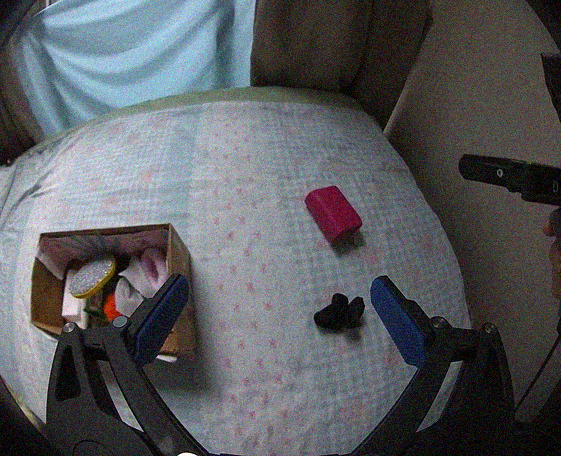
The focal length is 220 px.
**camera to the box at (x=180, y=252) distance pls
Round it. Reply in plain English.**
The box at (x=180, y=252) sits 29 cm from the camera.

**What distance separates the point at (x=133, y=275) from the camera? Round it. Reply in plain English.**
Looking through the camera, the point at (x=133, y=275) is about 26 cm away.

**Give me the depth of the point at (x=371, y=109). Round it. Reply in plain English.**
From the lens, the point at (x=371, y=109) is about 73 cm away.

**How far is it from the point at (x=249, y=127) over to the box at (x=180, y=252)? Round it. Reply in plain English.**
The point at (x=249, y=127) and the box at (x=180, y=252) sit about 37 cm from each other.

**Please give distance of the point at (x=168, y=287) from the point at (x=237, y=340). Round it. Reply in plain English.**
The vector from the point at (x=168, y=287) to the point at (x=237, y=340) has a length of 24 cm.

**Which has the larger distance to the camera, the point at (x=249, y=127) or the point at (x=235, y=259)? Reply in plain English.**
Depth comparison of the point at (x=249, y=127) and the point at (x=235, y=259): the farther is the point at (x=249, y=127).

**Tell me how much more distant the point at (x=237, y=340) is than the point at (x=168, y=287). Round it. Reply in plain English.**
Taking the point at (x=168, y=287) as the reference, the point at (x=237, y=340) is farther away by 19 cm.

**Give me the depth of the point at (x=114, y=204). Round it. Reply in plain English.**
The image puts the point at (x=114, y=204) at a depth of 37 cm.

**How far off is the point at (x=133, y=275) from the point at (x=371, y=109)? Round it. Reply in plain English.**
The estimated distance from the point at (x=133, y=275) to the point at (x=371, y=109) is 91 cm.

